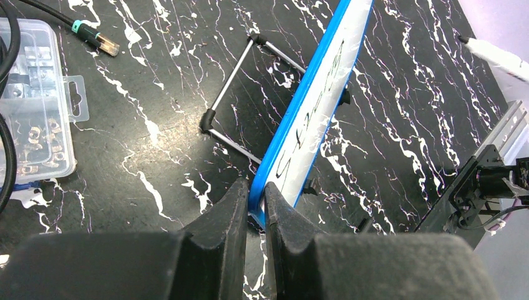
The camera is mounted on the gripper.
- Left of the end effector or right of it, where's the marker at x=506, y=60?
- Right!
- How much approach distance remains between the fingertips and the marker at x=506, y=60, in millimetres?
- 70mm from the fingertips.
